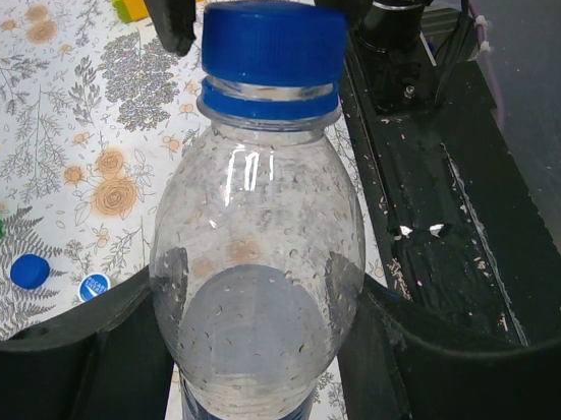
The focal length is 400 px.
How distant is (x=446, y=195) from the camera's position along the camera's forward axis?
0.364 meters

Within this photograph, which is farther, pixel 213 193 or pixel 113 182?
pixel 113 182

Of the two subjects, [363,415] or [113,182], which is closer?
[363,415]

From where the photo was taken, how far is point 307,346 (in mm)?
96

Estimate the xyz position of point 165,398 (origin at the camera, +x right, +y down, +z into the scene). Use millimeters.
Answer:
(-34, 56, 116)

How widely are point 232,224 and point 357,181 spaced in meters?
0.301

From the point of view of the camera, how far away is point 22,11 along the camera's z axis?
0.512 metres

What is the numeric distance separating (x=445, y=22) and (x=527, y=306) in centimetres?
31.7

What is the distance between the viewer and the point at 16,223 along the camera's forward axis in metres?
0.374

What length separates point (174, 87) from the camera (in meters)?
0.436

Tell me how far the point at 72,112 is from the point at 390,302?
0.441 m

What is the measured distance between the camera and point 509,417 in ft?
0.154

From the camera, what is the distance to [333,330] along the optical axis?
99 millimetres

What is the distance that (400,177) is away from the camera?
37.6 centimetres

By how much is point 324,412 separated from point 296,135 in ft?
0.876

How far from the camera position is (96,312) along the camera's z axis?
3.39 inches

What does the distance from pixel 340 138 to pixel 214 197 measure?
1.061ft

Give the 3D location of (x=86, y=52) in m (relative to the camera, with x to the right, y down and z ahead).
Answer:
(-0.235, -0.191, 0.470)

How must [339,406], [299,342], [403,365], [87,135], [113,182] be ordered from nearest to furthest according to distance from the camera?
1. [403,365]
2. [299,342]
3. [339,406]
4. [113,182]
5. [87,135]

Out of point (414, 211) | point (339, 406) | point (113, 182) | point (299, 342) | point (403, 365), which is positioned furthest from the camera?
point (113, 182)

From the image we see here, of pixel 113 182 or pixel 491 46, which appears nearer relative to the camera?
pixel 113 182

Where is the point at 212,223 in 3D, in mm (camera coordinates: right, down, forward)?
(-15, 3, 86)

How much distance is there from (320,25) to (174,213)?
2.00 inches
